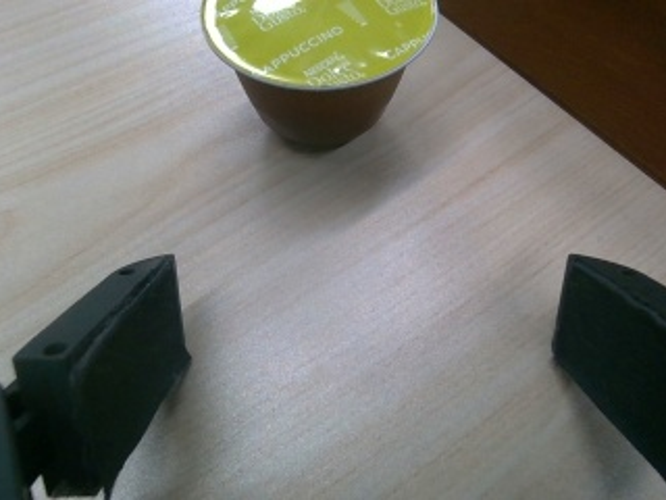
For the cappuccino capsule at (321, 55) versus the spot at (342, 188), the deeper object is the spot at (342, 188).
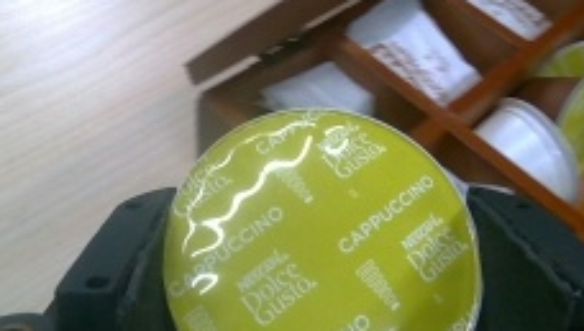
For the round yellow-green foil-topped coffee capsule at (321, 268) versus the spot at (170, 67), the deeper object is the spot at (170, 67).
